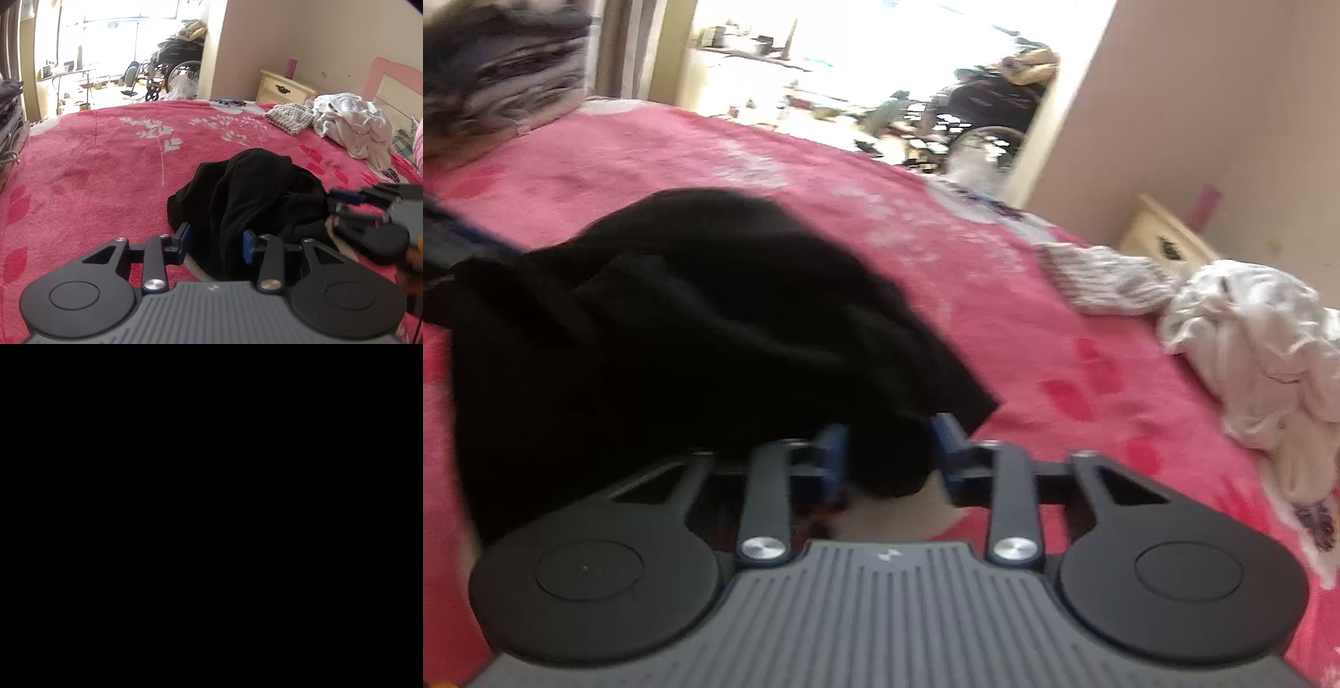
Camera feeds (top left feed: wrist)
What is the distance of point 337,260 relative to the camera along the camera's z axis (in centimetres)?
7.4

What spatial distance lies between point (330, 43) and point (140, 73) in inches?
74.45

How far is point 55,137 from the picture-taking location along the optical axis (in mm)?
323

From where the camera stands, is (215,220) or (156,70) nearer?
(215,220)

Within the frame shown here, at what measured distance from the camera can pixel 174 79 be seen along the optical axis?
5.496 feet

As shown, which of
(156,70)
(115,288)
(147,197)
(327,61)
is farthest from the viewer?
(156,70)

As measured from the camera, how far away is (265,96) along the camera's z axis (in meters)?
1.452

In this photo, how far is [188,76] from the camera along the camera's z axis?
1721 millimetres

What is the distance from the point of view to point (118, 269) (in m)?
0.071

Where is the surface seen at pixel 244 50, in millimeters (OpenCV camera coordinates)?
(251, -1068, 1360)

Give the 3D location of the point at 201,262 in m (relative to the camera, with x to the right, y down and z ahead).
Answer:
(-0.011, 0.078, 0.179)

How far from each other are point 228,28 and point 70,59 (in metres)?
1.457

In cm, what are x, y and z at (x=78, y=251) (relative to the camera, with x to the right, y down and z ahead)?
(-14.8, 7.7, 17.2)

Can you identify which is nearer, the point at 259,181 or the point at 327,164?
the point at 259,181

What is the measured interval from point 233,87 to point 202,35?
0.629 meters

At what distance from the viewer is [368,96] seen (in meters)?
0.972

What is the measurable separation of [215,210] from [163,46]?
1993 mm

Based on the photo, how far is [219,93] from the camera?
5.115ft

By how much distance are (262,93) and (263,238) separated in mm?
1610

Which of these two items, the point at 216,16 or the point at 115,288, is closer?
the point at 115,288

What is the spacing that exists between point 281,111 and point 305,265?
0.646 metres

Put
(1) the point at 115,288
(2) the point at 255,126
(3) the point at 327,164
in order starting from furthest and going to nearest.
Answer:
(2) the point at 255,126
(3) the point at 327,164
(1) the point at 115,288

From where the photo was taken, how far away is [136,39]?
223.9 cm
